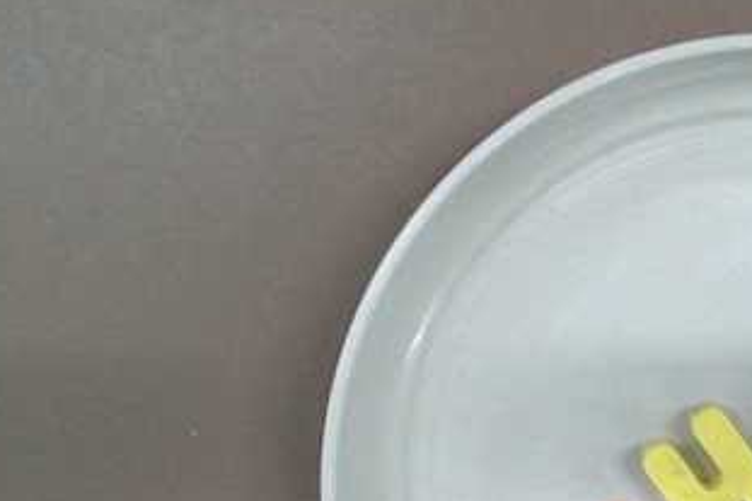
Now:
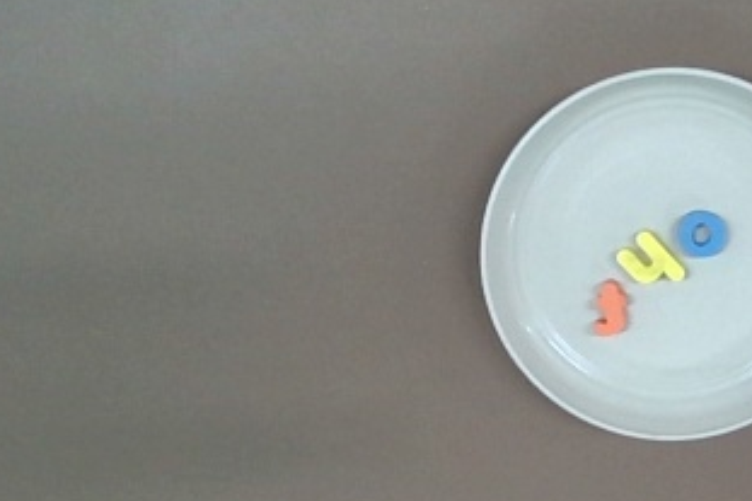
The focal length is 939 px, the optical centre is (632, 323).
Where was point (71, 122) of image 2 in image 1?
out of view
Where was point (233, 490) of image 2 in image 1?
out of view
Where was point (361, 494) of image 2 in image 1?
out of view
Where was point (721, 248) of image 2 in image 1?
out of view
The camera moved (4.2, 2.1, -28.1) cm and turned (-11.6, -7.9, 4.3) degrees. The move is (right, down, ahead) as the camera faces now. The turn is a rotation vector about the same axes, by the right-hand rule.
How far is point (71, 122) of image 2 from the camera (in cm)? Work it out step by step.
Match in image 1: out of view, so can't triangulate
Depth by eye ≈ 50.1 cm
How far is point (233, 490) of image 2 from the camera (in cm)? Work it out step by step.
Match in image 1: out of view, so can't triangulate
Depth by eye ≈ 56.7 cm
